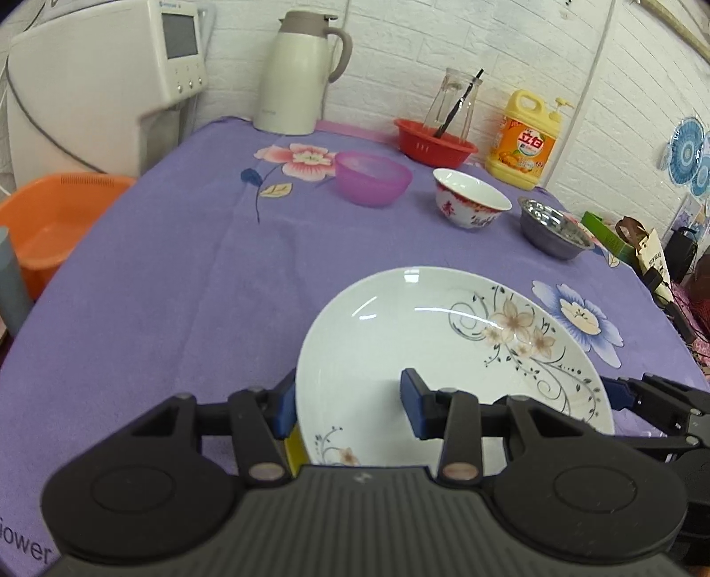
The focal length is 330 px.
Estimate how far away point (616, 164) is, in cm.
79.5
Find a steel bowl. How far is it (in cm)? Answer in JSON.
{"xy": [546, 227], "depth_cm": 40.2}
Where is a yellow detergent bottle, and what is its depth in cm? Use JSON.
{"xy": [523, 143], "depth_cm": 64.6}
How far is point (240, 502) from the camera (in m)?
0.050
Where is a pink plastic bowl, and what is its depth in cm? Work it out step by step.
Pixel: (368, 179)
Edge pixels: (335, 173), (407, 187)
Apparent span = sqrt((407 - 335)^2 + (187 - 173)^2) = 73 px
Physical span ≈ 8.6 cm
Distance = focal length * physical span / apparent span = 330 * 8.6 / 73 = 38.9 cm
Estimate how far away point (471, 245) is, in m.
0.385
